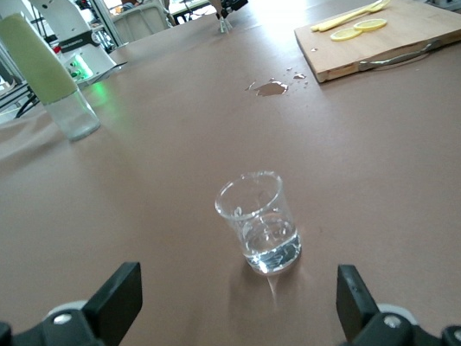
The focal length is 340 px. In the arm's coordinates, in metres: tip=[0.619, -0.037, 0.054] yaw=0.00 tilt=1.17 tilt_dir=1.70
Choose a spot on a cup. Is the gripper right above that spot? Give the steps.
Cup: pixel (263, 246)
Spot straight below the gripper: (281, 342)
Gap right in the picture ≈ -0.001 m
Gap up in the picture ≈ 0.051 m
Picture right, in the arm's axes = (cos(yaw), sin(yaw)) = (cos(0.00), sin(0.00)) = (1.000, 0.000)
Picture up, in the arm's axes = (-sin(yaw), cos(yaw)) = (0.000, 1.000)
Move = gap right * picture right + gap up * picture up = -0.001 * (1.000, 0.000) + 0.051 * (0.000, 1.000) = (-0.001, 0.051) m
New position = tip + move = (0.619, -0.037) + (-0.001, 0.051) = (0.618, 0.014) m
Distance to move = sqrt((-0.001)^2 + 0.051^2) = 0.051 m
Lined up (within 0.02 m)? 0.051 >= 0.02, so no
